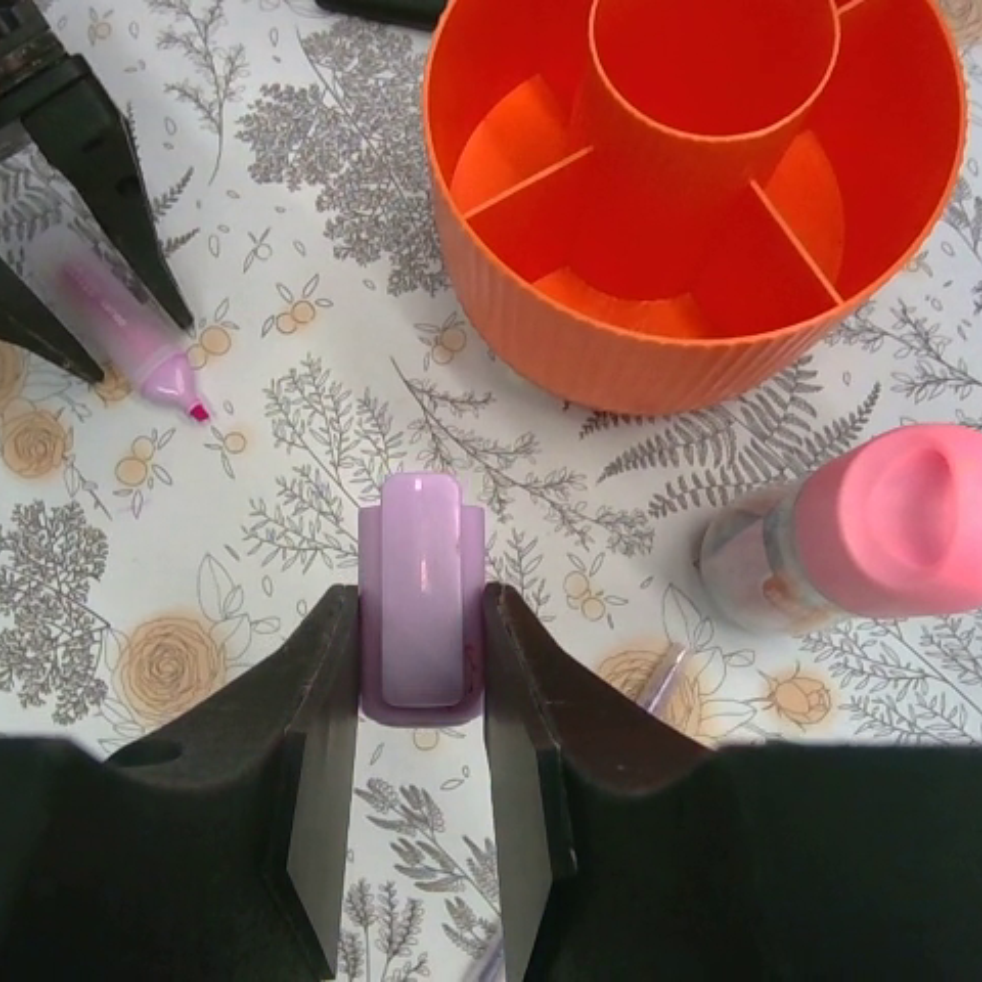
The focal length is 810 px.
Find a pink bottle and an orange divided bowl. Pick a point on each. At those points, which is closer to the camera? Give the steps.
Pink bottle: pixel (915, 526), depth ~ 16.6 cm
Orange divided bowl: pixel (680, 185), depth ~ 21.3 cm
Comparison: 16.6 < 21.3
Closer to the camera: pink bottle
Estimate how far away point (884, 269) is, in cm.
21.5
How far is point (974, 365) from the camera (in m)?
0.30
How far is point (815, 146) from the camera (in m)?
0.28
